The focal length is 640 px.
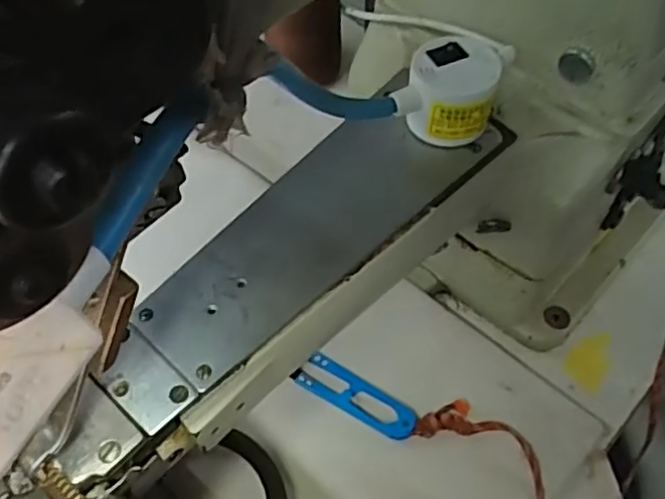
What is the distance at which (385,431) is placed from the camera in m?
0.344

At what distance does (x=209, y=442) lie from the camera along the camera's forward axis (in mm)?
238

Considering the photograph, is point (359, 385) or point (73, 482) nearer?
point (73, 482)

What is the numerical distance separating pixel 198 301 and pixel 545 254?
19.0 cm

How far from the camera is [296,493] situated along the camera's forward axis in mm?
331

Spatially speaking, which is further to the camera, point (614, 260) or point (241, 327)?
point (614, 260)

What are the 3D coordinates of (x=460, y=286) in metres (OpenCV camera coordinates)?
(0.078, 0.023, 0.398)

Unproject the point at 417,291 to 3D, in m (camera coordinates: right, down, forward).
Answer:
(0.051, 0.025, 0.393)

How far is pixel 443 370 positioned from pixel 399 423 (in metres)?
0.049

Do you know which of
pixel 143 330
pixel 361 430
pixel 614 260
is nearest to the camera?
pixel 143 330

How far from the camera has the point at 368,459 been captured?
13.34 inches

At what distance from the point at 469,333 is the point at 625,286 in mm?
108

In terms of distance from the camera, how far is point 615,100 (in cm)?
27.3

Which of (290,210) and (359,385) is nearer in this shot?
(290,210)

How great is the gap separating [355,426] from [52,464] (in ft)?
0.583

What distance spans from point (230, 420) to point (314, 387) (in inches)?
4.81

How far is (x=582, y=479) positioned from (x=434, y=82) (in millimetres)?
231

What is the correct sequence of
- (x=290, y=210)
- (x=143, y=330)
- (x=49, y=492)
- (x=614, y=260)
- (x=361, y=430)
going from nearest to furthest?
(x=49, y=492) < (x=143, y=330) < (x=290, y=210) < (x=361, y=430) < (x=614, y=260)

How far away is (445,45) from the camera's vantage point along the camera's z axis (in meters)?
0.265

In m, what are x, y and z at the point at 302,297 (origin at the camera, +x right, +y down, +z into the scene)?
(-0.011, 0.018, 0.241)

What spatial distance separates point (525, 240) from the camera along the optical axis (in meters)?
0.334

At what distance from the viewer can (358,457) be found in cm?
33.9

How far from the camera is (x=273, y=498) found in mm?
313
